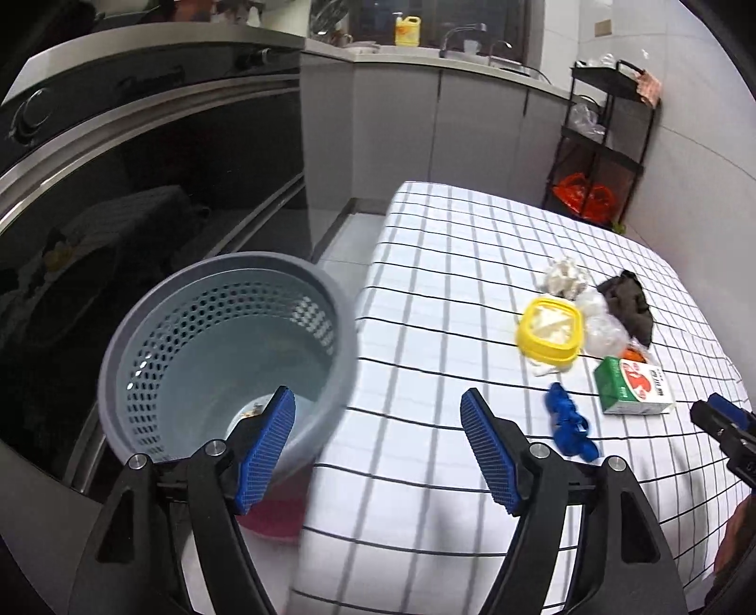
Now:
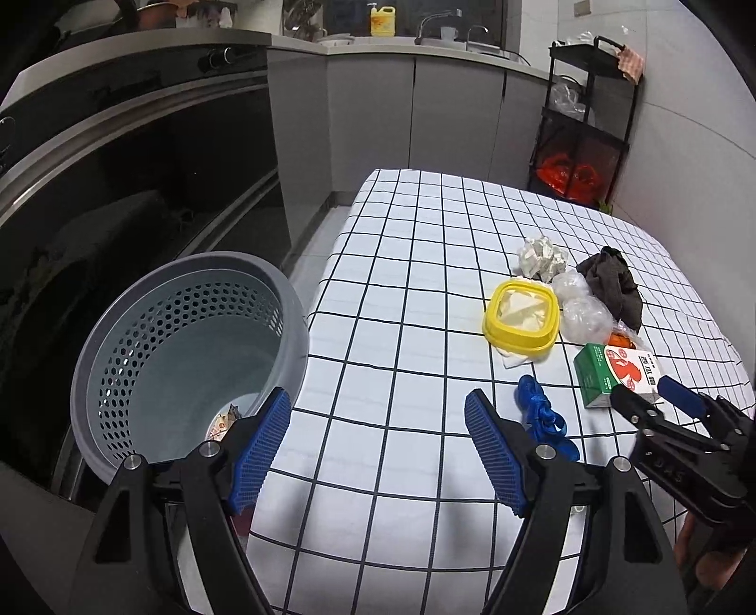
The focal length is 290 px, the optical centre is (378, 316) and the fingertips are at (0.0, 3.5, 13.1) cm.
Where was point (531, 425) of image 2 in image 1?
[560, 426]
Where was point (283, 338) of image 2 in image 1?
[337, 339]
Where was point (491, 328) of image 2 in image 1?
[524, 339]
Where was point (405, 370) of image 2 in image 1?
[449, 375]
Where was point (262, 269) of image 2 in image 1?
[310, 272]
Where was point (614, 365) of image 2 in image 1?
[628, 377]
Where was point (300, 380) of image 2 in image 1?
[353, 380]
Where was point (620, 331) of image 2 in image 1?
[633, 347]
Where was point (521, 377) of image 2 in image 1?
[551, 384]
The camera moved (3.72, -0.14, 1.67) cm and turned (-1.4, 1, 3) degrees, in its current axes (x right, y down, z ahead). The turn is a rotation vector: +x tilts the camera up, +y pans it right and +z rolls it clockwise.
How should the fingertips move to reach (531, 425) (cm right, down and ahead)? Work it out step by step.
In image 1: (560, 426)
Lens distortion: too large to triangulate
Depth by eye ≈ 17.1 cm
Right of the camera ≈ 10.6 cm
Down from the camera ≈ 7.5 cm
Offset = (right, down, depth) - fingertips = (10.6, 7.5, 17.1) - (0.0, 3.5, 13.1) = (10.6, 4.0, 4.0) cm
If I closed now, would that point be between the fingertips? no
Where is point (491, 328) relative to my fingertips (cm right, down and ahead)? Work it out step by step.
In image 1: (524, 339)
Lens distortion: too large to triangulate
Depth by eye ≈ 23.1 cm
Right of the camera ≈ 9.5 cm
Down from the camera ≈ 0.9 cm
Offset = (right, down, depth) - fingertips = (9.5, 0.9, 23.1) - (0.0, 3.5, 13.1) = (9.5, -2.6, 10.0) cm
If I closed now, would that point be between the fingertips? no
